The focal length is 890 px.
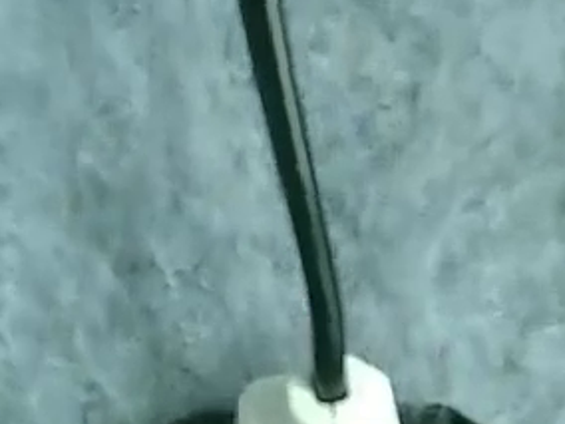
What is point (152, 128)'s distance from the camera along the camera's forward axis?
116mm

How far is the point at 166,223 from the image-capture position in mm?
119

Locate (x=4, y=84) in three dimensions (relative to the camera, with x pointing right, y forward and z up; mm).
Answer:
(-34, 113, 16)

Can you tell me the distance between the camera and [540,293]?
126 mm

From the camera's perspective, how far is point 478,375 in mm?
128

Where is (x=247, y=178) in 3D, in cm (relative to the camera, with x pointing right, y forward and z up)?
(-0.5, 11.9, 0.4)

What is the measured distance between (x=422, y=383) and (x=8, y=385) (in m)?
0.058

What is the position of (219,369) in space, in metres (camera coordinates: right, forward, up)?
(-0.009, 0.124, -0.022)

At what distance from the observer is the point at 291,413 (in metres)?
0.106

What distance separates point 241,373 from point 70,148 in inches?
1.52

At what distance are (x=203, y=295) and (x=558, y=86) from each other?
0.055 m

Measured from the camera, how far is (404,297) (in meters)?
0.125

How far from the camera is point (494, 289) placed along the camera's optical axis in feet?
0.411

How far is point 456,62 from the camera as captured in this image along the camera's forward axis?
11.8 centimetres

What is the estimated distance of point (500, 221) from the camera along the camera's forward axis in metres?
0.123

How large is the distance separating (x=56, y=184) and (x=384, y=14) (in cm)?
4.7

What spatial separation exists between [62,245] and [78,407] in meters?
0.023
